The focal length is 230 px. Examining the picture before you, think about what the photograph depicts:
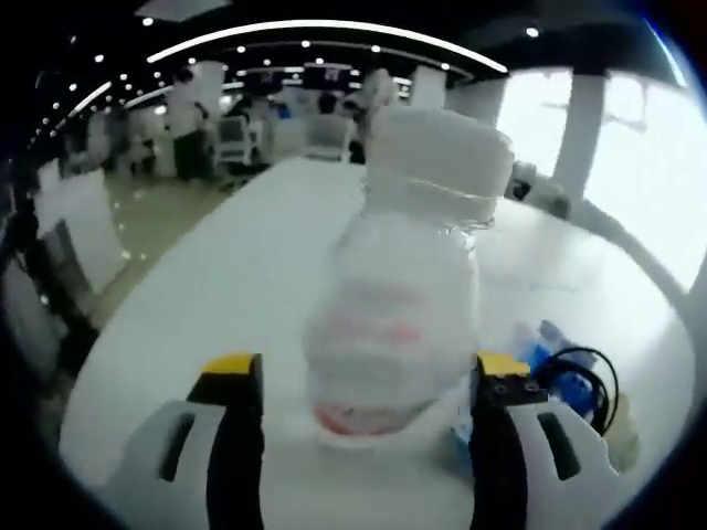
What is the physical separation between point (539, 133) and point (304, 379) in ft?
13.279

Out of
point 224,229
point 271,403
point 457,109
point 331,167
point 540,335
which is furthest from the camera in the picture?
point 457,109

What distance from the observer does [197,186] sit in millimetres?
2486

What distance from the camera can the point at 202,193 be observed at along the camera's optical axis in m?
2.283

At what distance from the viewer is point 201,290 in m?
0.209

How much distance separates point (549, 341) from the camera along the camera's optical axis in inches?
7.56

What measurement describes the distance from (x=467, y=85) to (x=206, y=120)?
5.340 meters

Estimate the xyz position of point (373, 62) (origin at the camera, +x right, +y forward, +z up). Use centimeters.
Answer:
(23.5, 375.7, 431.2)

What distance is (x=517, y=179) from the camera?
2.006 m

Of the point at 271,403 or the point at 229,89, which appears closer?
the point at 271,403

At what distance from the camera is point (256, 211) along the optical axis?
1.239ft

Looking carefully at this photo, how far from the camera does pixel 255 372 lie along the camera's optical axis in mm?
87

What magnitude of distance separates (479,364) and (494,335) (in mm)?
173

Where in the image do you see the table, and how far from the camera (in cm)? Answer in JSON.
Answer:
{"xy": [221, 298], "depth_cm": 20.8}

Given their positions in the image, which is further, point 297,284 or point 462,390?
point 297,284

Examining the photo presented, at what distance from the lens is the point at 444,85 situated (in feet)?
13.231

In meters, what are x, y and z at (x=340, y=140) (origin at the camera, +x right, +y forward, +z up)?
(-0.205, 1.948, 1.095)

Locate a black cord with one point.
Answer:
(586,370)

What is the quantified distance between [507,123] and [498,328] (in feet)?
14.802
